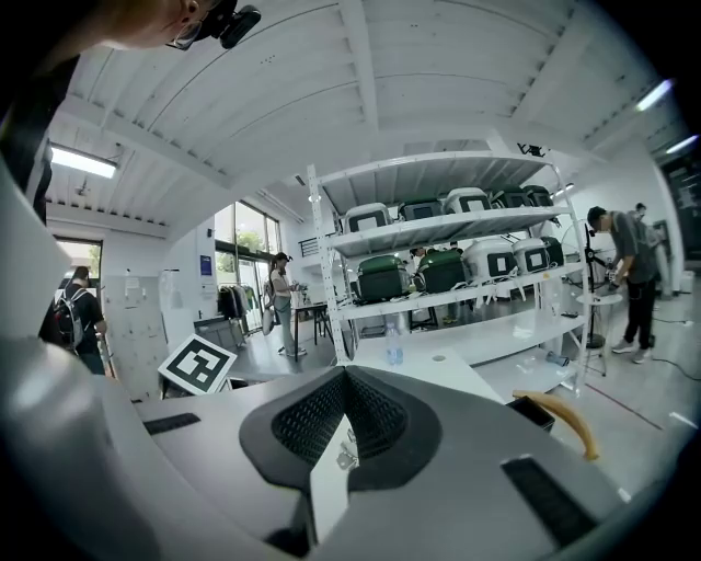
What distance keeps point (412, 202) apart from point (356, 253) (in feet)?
1.939

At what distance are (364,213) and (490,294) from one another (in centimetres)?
91.3

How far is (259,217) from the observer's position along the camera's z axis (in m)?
5.428

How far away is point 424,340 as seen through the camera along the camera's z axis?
122.5 centimetres

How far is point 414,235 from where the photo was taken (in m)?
1.098

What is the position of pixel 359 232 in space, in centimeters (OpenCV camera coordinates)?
(7.3, -29.5, 90.5)

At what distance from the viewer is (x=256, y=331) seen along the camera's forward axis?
14.271 ft

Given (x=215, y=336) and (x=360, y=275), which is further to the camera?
(x=215, y=336)

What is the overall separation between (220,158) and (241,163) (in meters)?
0.271

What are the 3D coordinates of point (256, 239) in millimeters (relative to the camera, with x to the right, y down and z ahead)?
(-3095, -1579, 5183)

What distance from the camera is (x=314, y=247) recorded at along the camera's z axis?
7.282 m

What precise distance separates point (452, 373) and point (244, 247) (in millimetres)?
5560

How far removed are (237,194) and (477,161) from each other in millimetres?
2636

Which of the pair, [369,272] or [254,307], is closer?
[369,272]

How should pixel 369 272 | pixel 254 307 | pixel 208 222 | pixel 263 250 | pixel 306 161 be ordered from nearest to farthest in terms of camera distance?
pixel 369 272 < pixel 306 161 < pixel 208 222 < pixel 254 307 < pixel 263 250

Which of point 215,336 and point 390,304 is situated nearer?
point 390,304

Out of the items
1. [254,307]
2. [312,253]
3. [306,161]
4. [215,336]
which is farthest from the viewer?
[312,253]

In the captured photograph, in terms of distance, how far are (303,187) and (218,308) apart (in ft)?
15.943

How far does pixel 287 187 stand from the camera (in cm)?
516.9

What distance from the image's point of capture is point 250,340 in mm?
3588

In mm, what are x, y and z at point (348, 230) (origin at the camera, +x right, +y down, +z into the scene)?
(13, -367, 1078)

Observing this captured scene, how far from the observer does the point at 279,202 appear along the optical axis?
5527 millimetres

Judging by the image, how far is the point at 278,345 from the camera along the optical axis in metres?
2.958
